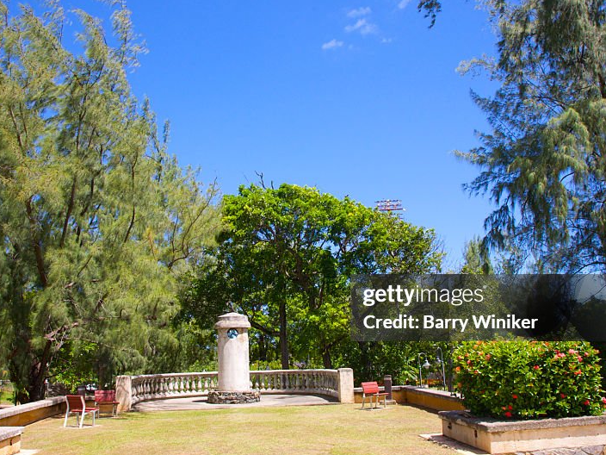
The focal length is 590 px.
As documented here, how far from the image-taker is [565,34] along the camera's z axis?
1501 cm

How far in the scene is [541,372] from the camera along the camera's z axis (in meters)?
8.20

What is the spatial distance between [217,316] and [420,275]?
9849 millimetres

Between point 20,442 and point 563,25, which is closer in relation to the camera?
point 20,442

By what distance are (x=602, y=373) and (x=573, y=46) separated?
805 centimetres

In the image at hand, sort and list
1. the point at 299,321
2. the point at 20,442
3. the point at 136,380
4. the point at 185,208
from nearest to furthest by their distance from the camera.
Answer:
1. the point at 20,442
2. the point at 136,380
3. the point at 185,208
4. the point at 299,321

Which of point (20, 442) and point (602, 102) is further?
point (602, 102)

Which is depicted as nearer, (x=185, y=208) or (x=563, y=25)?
(x=563, y=25)

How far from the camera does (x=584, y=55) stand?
50.0 feet

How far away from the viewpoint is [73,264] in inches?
581

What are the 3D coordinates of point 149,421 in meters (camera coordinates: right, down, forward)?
(-3.37, 4.24, 12.91)

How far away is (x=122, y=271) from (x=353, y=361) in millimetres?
16842

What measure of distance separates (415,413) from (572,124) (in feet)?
24.4

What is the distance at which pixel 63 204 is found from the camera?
15084 mm

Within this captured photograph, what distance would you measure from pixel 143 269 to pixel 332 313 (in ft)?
40.2

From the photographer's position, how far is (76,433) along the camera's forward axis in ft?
36.5

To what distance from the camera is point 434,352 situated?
3403 cm

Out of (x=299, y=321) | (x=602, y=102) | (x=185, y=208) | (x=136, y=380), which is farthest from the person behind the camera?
(x=299, y=321)

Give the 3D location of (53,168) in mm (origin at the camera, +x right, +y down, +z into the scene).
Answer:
(-6281, -1483, 14523)

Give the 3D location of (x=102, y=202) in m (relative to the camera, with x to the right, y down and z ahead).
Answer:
(-5.66, -0.71, 16.32)

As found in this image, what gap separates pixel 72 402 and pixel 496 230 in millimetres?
10768

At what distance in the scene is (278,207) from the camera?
28.0 metres

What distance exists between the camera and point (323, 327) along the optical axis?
86.7 ft
